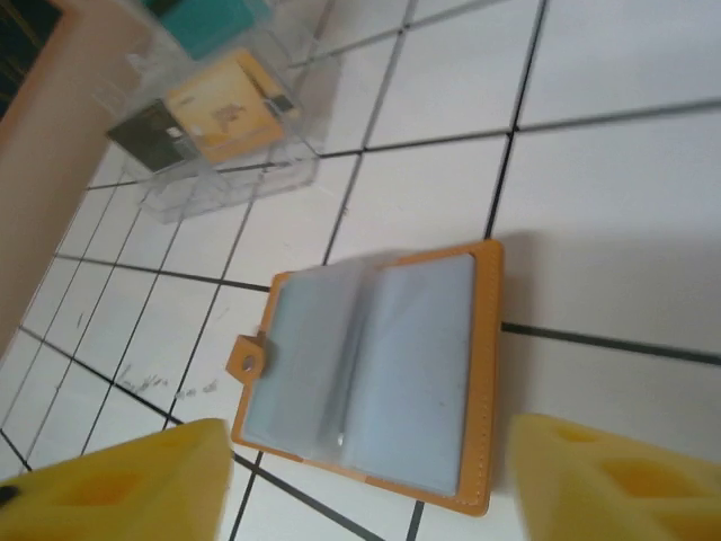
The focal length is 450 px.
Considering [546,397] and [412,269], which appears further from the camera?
[412,269]

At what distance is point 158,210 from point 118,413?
7.68 inches

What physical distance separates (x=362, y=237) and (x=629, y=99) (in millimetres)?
145

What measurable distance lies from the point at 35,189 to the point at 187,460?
693 millimetres

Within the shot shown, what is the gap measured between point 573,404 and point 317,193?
20.2 cm

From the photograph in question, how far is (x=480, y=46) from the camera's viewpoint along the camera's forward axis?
259mm

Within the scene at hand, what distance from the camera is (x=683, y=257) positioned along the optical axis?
0.158 metres

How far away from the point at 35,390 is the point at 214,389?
0.303 m

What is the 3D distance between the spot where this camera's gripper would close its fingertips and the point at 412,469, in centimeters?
9.4

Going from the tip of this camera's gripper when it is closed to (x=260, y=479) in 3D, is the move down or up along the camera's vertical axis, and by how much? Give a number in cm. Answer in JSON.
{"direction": "down", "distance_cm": 7.5}

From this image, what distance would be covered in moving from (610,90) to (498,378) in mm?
139

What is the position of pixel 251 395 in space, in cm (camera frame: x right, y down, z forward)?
(-6.0, 6.6, 24.7)

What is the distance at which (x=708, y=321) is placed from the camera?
147 mm

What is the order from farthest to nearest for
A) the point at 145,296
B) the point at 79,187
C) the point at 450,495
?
the point at 79,187
the point at 145,296
the point at 450,495

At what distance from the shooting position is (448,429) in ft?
0.560

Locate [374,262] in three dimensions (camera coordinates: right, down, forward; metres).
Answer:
(0.008, -0.007, 0.246)

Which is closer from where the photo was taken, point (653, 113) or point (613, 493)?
point (613, 493)

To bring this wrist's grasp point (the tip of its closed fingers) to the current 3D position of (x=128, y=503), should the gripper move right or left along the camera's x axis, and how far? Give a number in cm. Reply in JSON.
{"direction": "left", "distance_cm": 3.3}

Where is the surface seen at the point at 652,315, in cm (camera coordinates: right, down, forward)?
(10.4, 1.4, 15.7)

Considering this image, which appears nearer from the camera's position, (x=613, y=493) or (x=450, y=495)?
(x=613, y=493)

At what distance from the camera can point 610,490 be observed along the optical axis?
61 millimetres

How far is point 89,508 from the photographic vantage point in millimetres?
59

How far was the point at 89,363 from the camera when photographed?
40.8cm

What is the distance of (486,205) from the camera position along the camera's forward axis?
0.710 feet

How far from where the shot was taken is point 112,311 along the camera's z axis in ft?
1.380

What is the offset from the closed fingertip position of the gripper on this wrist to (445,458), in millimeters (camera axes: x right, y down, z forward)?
(30, 35, 75)

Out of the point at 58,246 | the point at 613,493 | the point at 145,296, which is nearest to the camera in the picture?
the point at 613,493
